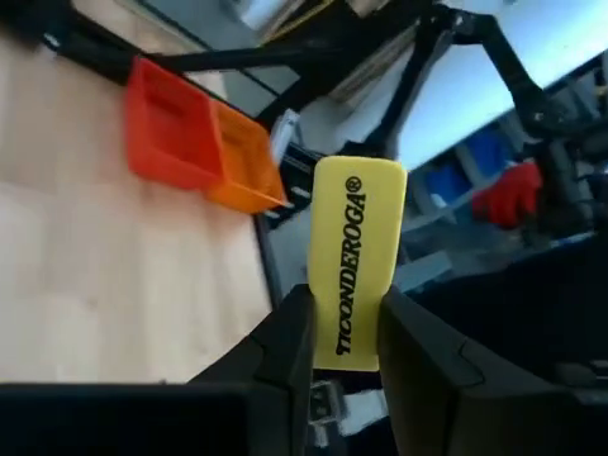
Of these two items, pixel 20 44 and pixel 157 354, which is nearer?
pixel 157 354

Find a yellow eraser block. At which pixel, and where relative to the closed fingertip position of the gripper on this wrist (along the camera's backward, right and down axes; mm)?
(354, 253), offset (12, 2, -14)

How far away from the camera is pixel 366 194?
0.309 feet

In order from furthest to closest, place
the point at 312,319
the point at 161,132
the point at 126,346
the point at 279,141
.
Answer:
the point at 279,141 → the point at 161,132 → the point at 126,346 → the point at 312,319

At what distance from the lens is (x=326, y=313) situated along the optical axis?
10.0 cm

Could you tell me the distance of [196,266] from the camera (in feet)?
1.617

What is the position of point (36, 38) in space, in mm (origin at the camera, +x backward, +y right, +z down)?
(-455, -299, -211)

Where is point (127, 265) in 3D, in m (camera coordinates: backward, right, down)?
(-0.419, -0.181, 0.038)

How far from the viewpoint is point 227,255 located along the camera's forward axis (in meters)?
0.544

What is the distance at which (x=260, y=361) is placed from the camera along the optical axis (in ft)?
0.214

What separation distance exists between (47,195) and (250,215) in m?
0.289

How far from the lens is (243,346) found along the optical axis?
0.234 feet

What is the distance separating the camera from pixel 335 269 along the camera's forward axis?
0.098 m

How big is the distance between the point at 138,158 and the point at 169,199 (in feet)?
0.220

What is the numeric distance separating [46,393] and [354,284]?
7.2 cm

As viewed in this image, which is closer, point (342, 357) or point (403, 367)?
point (403, 367)

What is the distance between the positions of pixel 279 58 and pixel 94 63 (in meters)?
0.237

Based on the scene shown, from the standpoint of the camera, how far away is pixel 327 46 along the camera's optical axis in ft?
1.861
